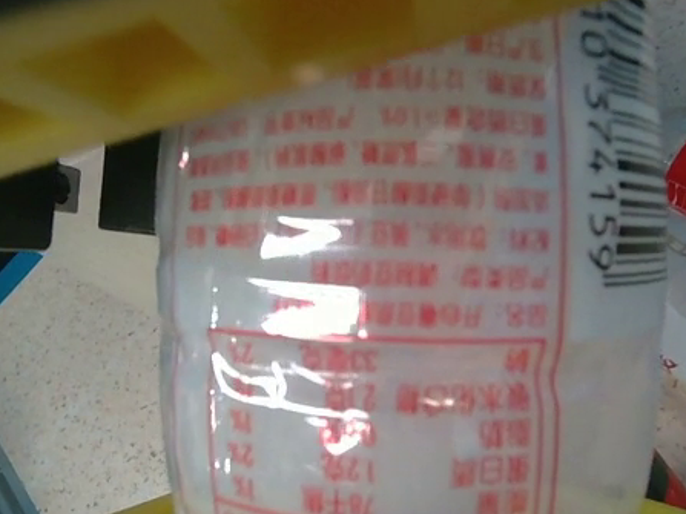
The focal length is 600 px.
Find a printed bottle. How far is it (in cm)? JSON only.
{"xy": [387, 373], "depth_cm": 5.3}
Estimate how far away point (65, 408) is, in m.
0.477
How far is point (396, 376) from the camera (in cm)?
5.3
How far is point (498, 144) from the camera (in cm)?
5.3
